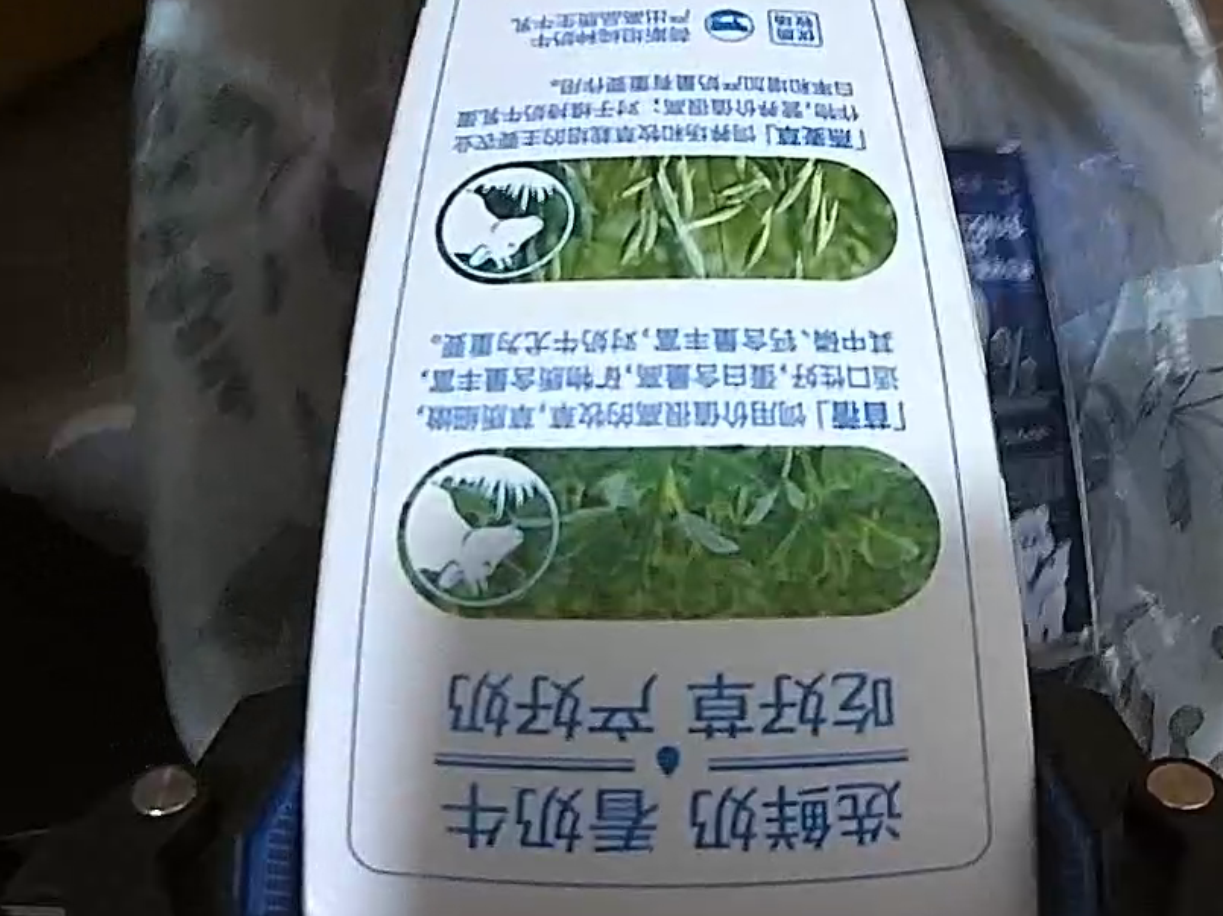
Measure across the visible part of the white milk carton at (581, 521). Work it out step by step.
Physical size ≈ 7.1 cm
Edge pixels: (327, 525), (1006, 515)
Apparent size = √((1006 - 327)² + (525 - 515)²) = 679 px
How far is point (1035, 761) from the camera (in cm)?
8.4
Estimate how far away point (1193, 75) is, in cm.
16.8
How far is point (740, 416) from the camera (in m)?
0.099
